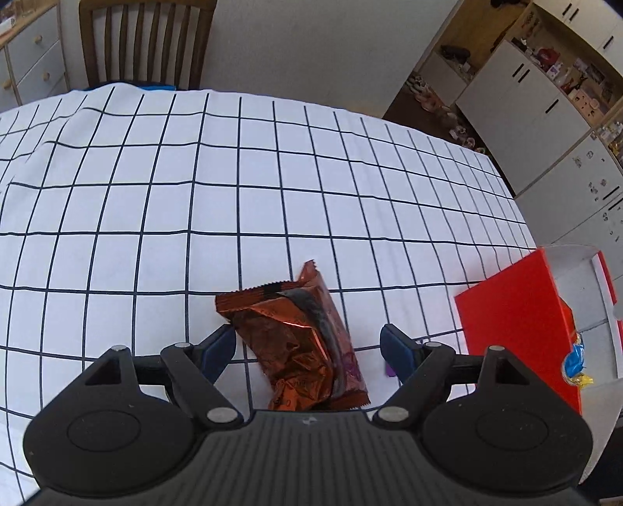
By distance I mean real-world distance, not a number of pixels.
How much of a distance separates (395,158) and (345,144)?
6.4 cm

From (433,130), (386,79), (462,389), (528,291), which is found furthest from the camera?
(433,130)

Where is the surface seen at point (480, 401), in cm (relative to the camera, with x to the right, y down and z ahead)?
(4.4, 3.6, 5.8)

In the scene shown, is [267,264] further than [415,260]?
No

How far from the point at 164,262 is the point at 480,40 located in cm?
292.3

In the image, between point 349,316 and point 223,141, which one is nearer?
point 349,316

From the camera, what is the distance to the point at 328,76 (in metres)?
0.89

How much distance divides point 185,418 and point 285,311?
0.299 feet

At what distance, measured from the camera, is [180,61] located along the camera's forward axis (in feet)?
2.03

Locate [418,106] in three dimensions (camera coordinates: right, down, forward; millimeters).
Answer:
(881, -1231, 1986)

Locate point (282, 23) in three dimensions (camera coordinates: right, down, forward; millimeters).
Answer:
(-78, -710, 663)

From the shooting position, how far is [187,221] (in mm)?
200

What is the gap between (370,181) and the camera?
27.8 centimetres

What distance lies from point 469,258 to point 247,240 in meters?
0.23

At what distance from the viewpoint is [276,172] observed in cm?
24.5

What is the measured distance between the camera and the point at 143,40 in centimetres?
55.6

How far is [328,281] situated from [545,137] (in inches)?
76.60

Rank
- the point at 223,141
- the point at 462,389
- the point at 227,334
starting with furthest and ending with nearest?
the point at 223,141
the point at 462,389
the point at 227,334

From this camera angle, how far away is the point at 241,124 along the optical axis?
258mm

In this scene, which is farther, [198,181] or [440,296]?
[440,296]

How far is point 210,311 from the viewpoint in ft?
0.58

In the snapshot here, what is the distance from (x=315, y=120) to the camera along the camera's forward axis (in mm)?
295

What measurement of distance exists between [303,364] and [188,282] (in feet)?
0.31
